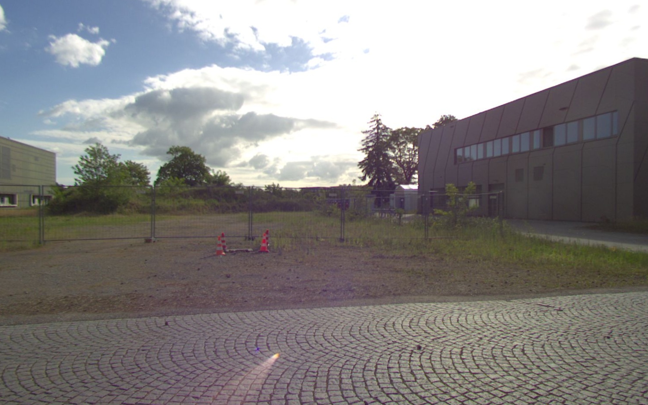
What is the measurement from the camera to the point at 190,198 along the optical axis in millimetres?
57698

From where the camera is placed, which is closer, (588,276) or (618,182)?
(588,276)

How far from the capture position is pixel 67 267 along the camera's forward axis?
10247 millimetres

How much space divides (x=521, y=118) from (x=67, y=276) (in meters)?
36.0

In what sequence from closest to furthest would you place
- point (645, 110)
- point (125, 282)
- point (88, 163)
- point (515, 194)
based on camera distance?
1. point (125, 282)
2. point (645, 110)
3. point (515, 194)
4. point (88, 163)

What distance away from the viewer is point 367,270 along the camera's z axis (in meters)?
9.73

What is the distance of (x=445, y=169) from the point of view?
4846 centimetres

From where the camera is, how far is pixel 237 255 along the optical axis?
11.9 metres

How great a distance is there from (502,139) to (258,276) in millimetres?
35259

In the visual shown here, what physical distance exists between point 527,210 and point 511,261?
26.7m

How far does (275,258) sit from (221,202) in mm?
57174

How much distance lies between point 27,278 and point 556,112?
34363mm

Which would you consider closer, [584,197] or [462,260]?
[462,260]

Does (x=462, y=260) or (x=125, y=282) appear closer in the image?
(x=125, y=282)

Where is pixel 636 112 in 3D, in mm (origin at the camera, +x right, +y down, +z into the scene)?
(19032, -5292, 26353)

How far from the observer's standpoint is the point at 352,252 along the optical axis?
44.0ft

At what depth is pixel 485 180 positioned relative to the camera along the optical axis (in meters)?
41.1

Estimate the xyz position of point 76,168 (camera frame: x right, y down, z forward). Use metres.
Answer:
(-27.87, -3.70, 48.94)

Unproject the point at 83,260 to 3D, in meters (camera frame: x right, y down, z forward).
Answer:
(-6.23, 1.47, 11.25)

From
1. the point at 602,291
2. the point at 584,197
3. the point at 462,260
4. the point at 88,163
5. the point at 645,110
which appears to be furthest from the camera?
the point at 88,163

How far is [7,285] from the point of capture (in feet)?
26.1

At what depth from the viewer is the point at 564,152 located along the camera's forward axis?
104ft

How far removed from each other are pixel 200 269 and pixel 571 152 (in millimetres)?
30061
